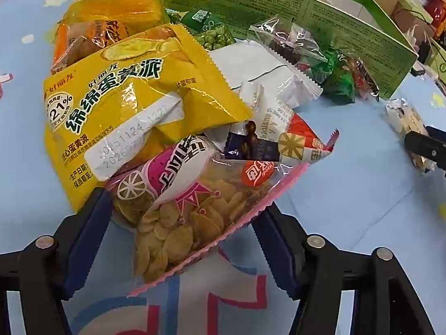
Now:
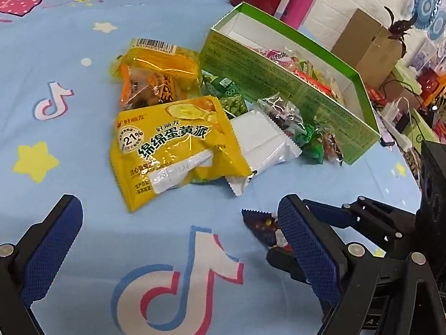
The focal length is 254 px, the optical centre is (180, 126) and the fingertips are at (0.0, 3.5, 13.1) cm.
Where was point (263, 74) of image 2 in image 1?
out of view
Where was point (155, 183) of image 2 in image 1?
[96, 167]
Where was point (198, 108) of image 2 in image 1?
[147, 40]
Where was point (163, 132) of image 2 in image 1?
[97, 85]
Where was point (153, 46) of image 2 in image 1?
out of view
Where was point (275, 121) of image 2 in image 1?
[279, 52]
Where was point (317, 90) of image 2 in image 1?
[325, 5]
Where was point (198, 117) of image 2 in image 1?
[147, 50]
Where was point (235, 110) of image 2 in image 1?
[219, 46]
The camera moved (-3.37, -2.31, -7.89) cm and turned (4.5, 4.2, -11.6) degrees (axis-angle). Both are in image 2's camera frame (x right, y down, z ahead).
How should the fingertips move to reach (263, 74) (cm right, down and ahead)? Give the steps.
In image 1: out of view, so can't triangulate
Estimated depth ~ 29.8 cm
Right of the camera ~ 10.3 cm
Down from the camera ~ -6.3 cm
Offset = (right, down, depth) - fingertips = (10.3, -6.3, 29.8) - (0.0, 3.5, 13.1) = (10.3, -9.8, 16.7) cm
If I closed now, would that point be between the fingertips? no
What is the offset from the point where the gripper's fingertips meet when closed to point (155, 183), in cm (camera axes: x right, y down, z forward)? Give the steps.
In image 1: (96, 167)
Lens distortion: small
Without the rotation = (96, 167) rotated by (-4.5, -4.2, 11.6) degrees = (65, 169)
Disparity in x = 65 - 155 = -90 px
Pixels from centre = 65 - 180 = -115 px
Depth = (focal length * move right - pixels from centre * move ahead) / disparity = (254 * (-3.37) - (-115) * (-7.89)) / (-90) = (-855.98 - 907.35) / (-90) = -1763.33 / (-90) = 19.6 cm
Right of the camera ~ -1.9 cm
Down from the camera ~ 4.6 cm
Offset = (right, down, depth) - fingertips = (-1.9, 4.6, 19.6) - (0.0, 3.5, 13.1) = (-1.9, 1.1, 6.5) cm
If I closed now, would that point be between the fingertips? no
